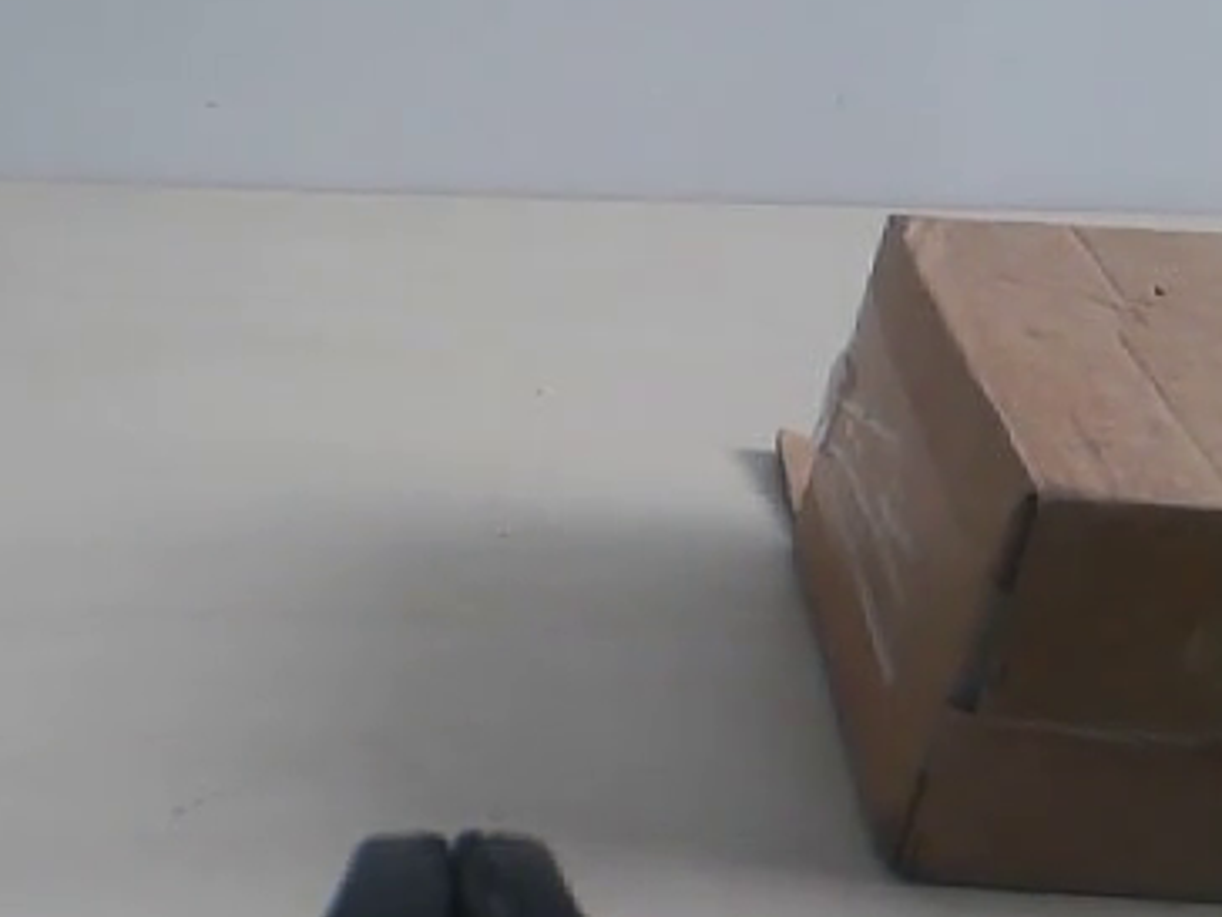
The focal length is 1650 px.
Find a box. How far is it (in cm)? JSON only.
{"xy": [1196, 626], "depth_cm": 32.7}
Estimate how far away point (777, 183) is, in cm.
68.8
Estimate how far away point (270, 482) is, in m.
0.493
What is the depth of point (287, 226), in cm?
64.4
